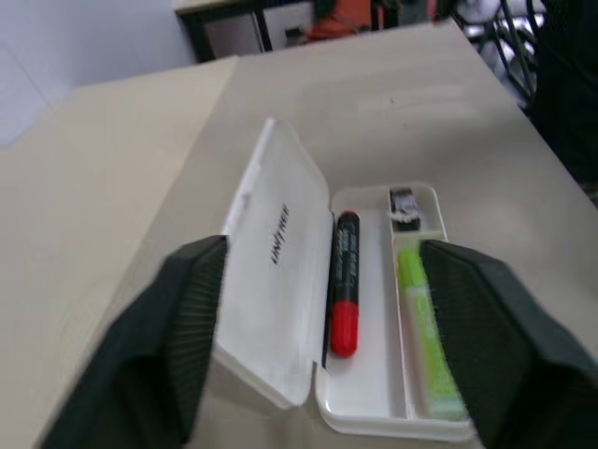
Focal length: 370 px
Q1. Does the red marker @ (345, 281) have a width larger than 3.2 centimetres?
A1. no

